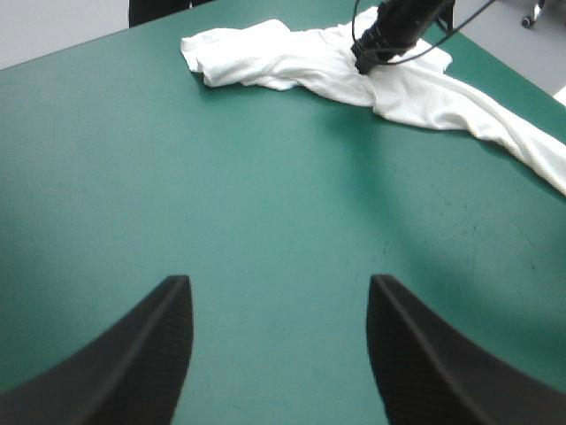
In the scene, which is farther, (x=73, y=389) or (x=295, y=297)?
(x=295, y=297)

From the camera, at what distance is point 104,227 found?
19.09 inches

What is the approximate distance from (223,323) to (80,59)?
442mm

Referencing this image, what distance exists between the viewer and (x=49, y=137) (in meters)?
0.548

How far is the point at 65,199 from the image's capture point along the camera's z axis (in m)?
0.500

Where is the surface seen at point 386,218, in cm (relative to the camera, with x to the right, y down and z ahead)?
(13.2, 3.4, 53.6)

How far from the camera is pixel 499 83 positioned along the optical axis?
2.353 ft

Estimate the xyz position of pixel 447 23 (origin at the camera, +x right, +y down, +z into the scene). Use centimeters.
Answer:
(29.8, -29.6, 78.2)

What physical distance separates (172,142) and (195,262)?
17.5 cm

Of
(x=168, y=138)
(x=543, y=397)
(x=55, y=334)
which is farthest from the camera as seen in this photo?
(x=168, y=138)

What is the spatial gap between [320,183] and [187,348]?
45.1 centimetres

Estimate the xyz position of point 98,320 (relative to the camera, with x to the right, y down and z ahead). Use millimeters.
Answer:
(-175, 126, 427)

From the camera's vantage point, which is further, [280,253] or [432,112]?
[432,112]

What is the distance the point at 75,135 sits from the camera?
55.5cm

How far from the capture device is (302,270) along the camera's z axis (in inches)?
18.95

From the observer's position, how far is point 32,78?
0.603m

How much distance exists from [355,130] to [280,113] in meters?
0.108

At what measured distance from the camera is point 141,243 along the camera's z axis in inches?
18.84

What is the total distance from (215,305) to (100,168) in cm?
22.3

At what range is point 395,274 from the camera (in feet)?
1.616

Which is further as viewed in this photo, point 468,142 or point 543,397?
point 468,142

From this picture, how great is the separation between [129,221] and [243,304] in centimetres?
16.0

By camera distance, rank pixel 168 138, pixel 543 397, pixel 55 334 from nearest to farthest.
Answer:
pixel 543 397
pixel 55 334
pixel 168 138
